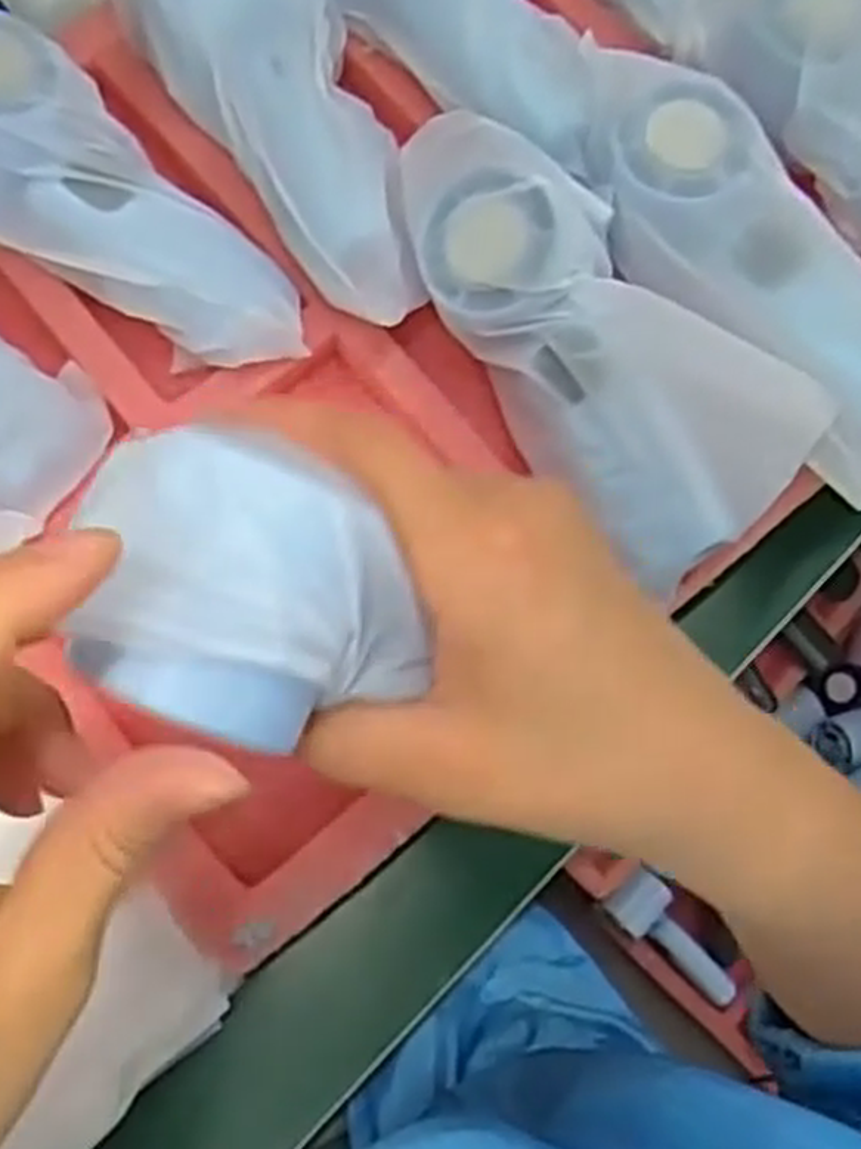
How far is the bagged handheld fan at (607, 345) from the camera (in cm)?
38.8
